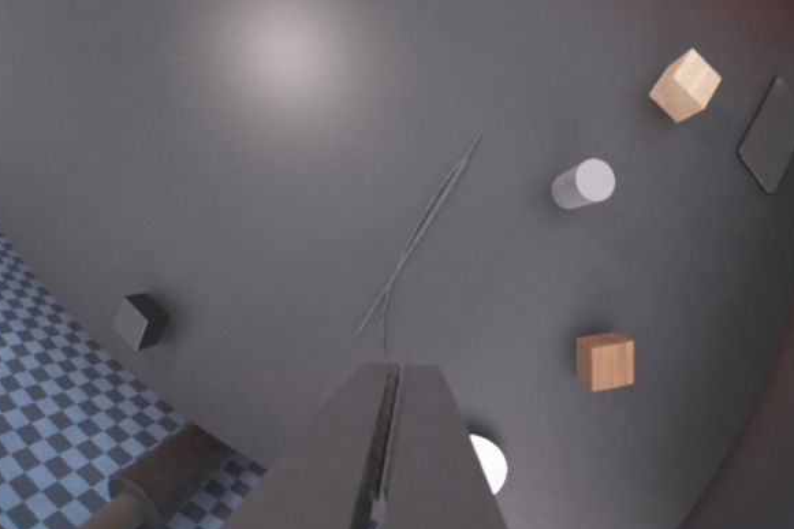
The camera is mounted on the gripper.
Given the gripper's current pointing direction, how far ahead of the fingertips is the cube at (604, 361)? In cm, please. Number only.
Answer:
18
Lateral offset direction of the cylinder relative to the TCP: left or right?
Answer:
right
Figure out the distance from the fingertips to the block at (685, 86). In cm, please. Number only.
Answer:
35
State whether the spot at pixel (581, 402) appears left or right of the gripper.
Answer:
right
